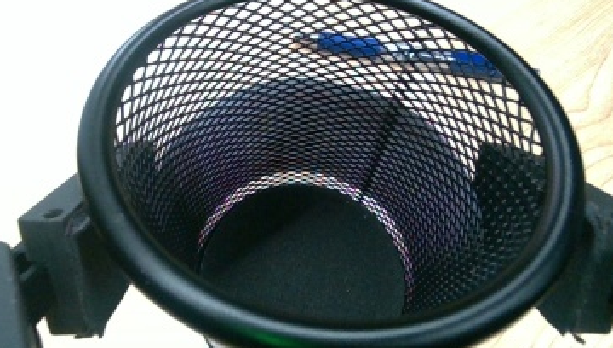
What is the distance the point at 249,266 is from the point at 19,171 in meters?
0.137

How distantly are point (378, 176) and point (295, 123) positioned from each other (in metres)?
0.036

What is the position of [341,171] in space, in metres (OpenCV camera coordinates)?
(0.013, -0.001, 0.143)

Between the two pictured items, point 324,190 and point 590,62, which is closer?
point 324,190

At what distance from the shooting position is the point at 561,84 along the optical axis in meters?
0.229

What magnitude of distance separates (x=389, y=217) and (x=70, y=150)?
16.2cm

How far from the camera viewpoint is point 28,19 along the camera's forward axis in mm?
242

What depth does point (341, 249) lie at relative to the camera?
0.439 feet

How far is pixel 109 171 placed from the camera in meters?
0.063

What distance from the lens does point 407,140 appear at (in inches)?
4.62

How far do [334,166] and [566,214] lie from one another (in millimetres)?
85

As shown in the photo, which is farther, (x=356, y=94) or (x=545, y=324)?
(x=545, y=324)

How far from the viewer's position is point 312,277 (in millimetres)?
126

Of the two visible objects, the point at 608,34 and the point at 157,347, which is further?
the point at 608,34

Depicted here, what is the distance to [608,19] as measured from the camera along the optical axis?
0.878 feet

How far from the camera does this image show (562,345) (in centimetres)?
14.7

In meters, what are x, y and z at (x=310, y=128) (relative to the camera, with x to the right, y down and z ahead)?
(0.001, -0.016, 0.130)

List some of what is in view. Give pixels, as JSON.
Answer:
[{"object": "mesh cup", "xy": [326, 173]}]
